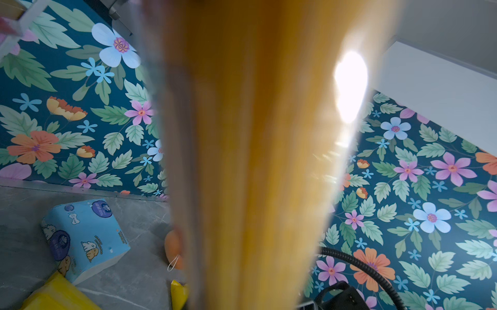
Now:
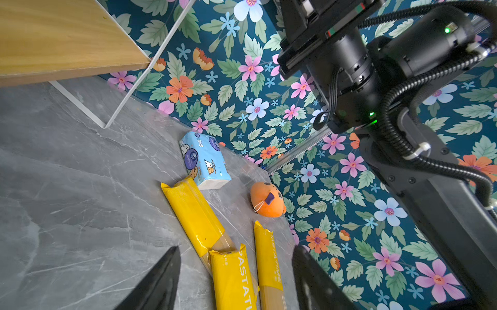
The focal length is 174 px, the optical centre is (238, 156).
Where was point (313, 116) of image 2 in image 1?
hidden
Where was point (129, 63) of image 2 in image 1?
out of view
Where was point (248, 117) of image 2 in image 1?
[153, 159]
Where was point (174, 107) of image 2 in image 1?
[32, 169]
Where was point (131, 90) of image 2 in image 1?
out of view
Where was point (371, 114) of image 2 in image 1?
moved
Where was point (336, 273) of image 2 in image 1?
hidden
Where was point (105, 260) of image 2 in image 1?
out of view
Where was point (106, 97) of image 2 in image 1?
out of view
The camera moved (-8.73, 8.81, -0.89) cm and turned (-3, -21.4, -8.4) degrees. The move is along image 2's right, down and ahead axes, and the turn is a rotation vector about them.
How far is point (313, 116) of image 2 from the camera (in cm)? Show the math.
Match in image 1: hidden, so can't triangulate
Depth: about 73.7 cm
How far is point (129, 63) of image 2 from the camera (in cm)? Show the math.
Match in image 1: out of view, so can't triangulate
Depth: about 22.8 cm
